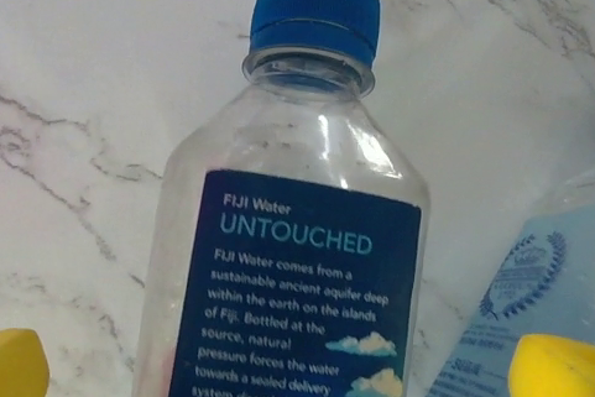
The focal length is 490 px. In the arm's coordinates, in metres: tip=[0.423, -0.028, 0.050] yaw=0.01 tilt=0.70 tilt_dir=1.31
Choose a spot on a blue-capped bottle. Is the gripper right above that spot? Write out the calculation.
Blue-capped bottle: pixel (287, 283)
Where the gripper would land: (277, 357)
Error right in the picture ≈ -0.001 m
Error up in the picture ≈ 0.015 m
Picture right, in the arm's axes = (cos(yaw), sin(yaw)) = (cos(0.01), sin(0.01)) = (1.000, 0.010)
Picture up, in the arm's axes = (-sin(yaw), cos(yaw)) = (-0.010, 1.000)
Move = error right × picture right + error up × picture up = -0.001 × (1.000, 0.010) + 0.015 × (-0.010, 1.000) = (-0.001, 0.015) m
New position = tip + move = (0.423, -0.028) + (-0.001, 0.015) = (0.422, -0.013) m
Distance to move = √((-0.001)² + 0.015²) = 0.015 m
Lined up (within 0.02 m)? 0.015 < 0.02, so yes
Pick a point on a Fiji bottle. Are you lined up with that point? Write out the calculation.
Fiji bottle: pixel (287, 234)
Where the gripper would land: (277, 357)
Error right in the picture ≈ -0.001 m
Error up in the picture ≈ 0.023 m
Picture right, in the arm's axes = (cos(yaw), sin(yaw)) = (cos(0.01), sin(0.01)) = (1.000, 0.010)
Picture up, in the arm's axes = (-sin(yaw), cos(yaw)) = (-0.010, 1.000)
Move = error right × picture right + error up × picture up = -0.001 × (1.000, 0.010) + 0.023 × (-0.010, 1.000) = (-0.001, 0.023) m
New position = tip + move = (0.423, -0.028) + (-0.001, 0.023) = (0.422, -0.005) m
Distance to move = √((-0.001)² + 0.023²) = 0.023 m
Lined up (within 0.02 m)? 0.023 ≥ 0.02, so no
